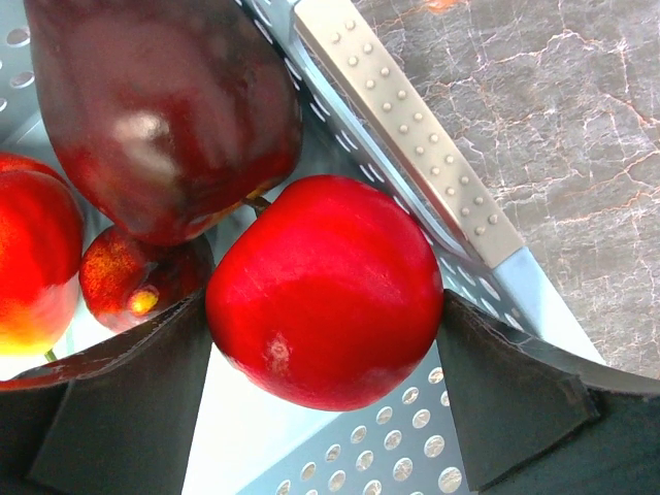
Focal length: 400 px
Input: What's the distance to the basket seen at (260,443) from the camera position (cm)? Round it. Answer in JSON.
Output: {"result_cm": 20}
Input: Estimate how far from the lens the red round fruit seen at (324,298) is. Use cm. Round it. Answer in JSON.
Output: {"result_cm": 11}
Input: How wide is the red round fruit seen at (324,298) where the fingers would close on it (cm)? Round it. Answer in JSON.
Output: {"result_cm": 7}
